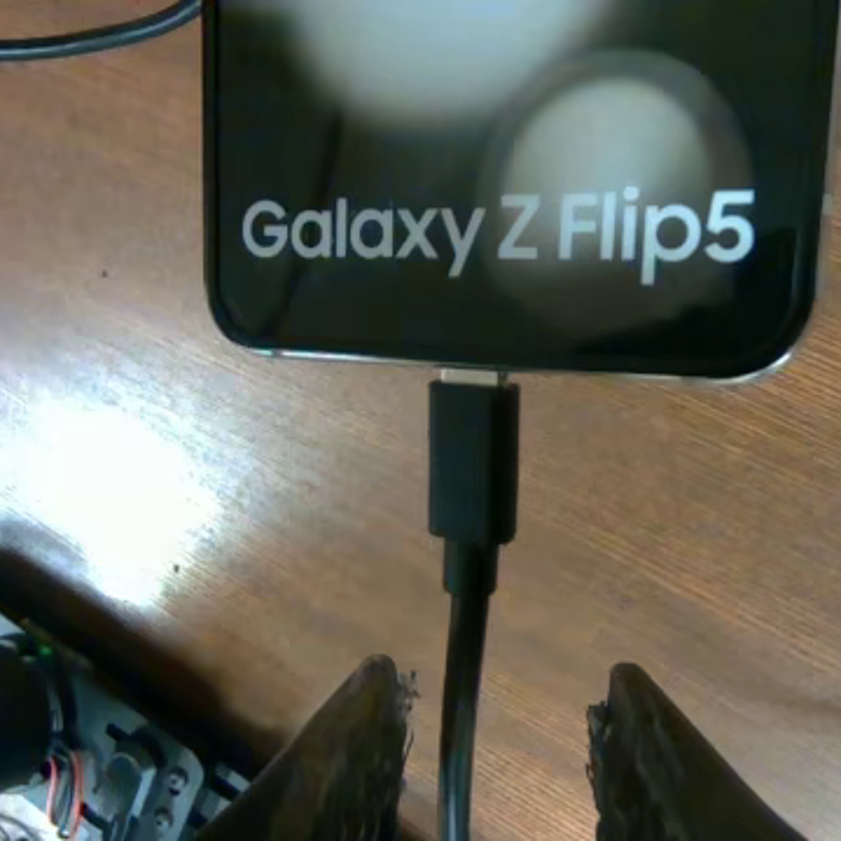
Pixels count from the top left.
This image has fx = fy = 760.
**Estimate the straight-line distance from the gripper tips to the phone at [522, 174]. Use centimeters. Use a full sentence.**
The gap from the gripper tips to the phone at [522, 174] is around 6.2 cm.

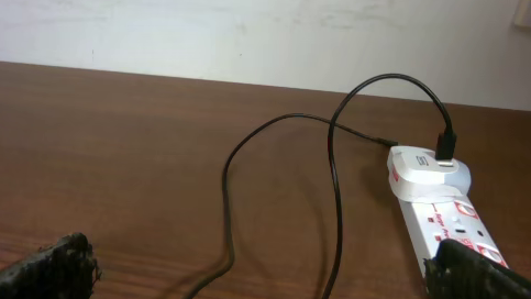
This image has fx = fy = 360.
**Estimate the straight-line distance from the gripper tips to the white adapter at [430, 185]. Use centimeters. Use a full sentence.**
The gap from the gripper tips to the white adapter at [430, 185] is around 28.6 cm.

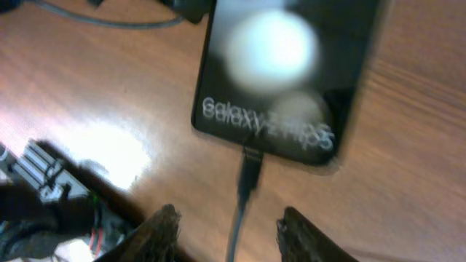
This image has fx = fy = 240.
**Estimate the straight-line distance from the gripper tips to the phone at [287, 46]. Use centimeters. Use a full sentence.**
The gap from the gripper tips to the phone at [287, 46] is around 7.4 cm.

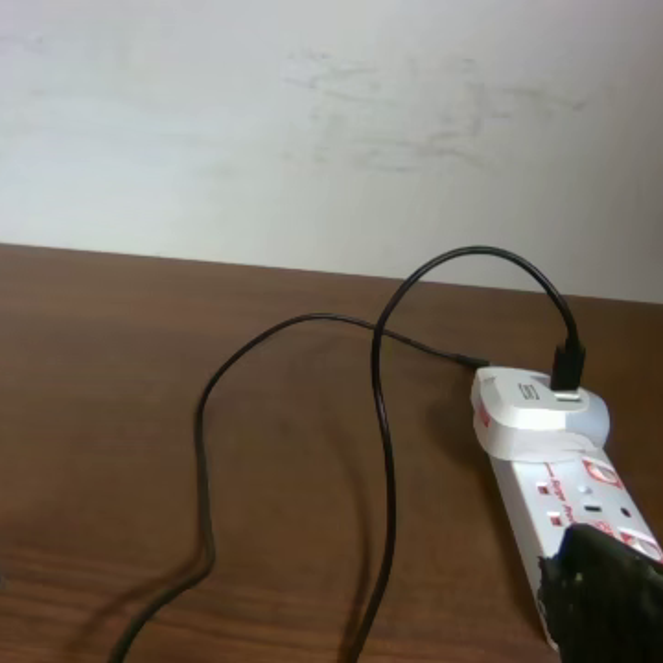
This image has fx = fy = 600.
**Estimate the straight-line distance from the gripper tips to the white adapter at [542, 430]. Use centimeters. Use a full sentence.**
The gap from the gripper tips to the white adapter at [542, 430] is around 28.5 cm.

